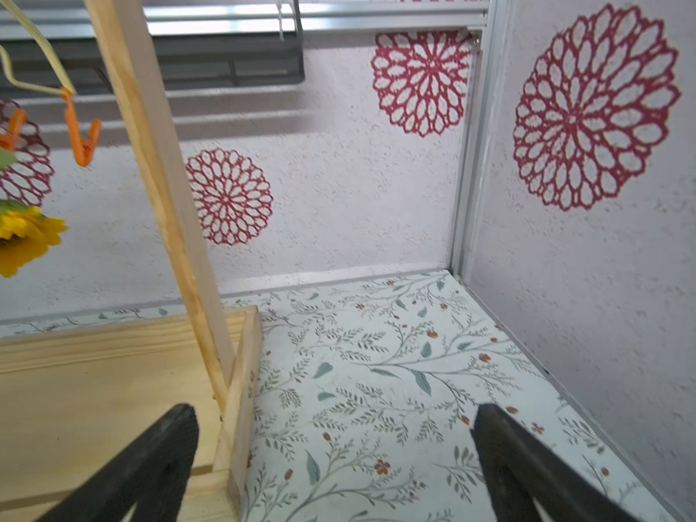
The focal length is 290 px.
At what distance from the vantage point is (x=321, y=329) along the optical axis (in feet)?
1.566

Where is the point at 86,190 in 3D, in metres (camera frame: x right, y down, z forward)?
(-0.460, -0.115, 0.490)

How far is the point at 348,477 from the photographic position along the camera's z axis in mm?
292

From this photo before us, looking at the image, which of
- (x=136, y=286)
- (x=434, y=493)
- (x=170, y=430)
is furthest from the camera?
(x=136, y=286)

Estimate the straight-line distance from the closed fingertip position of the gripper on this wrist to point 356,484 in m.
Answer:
0.245

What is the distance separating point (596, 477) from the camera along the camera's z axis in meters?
0.291

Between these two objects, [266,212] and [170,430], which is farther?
[266,212]

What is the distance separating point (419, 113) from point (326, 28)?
0.683ft

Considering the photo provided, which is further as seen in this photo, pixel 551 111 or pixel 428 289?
pixel 428 289

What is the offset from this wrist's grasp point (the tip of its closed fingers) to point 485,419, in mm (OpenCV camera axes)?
(46, -3, -3)

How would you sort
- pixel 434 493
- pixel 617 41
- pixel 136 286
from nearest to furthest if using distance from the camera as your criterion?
1. pixel 434 493
2. pixel 617 41
3. pixel 136 286

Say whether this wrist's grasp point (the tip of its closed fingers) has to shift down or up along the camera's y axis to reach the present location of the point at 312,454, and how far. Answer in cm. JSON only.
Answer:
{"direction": "down", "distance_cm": 14.2}

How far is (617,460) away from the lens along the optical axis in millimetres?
304

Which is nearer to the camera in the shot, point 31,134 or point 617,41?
point 617,41

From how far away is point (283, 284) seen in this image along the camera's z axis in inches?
24.81

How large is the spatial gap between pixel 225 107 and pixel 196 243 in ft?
1.037

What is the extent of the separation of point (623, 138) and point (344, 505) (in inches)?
17.25

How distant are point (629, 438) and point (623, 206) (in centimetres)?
23.7

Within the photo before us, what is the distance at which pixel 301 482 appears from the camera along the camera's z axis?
0.288 m

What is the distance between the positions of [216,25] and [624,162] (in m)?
0.539

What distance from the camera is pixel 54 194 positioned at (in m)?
0.480

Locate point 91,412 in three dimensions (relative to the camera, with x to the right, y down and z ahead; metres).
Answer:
(-0.318, 0.174, 0.349)

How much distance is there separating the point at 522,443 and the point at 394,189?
0.549 m

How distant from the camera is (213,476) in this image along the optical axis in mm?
244

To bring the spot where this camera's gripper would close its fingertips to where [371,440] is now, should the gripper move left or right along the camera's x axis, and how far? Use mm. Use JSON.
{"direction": "right", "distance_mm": 29}

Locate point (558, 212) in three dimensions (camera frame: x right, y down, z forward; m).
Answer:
(0.280, -0.061, 0.401)

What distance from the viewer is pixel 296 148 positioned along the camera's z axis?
0.530 m
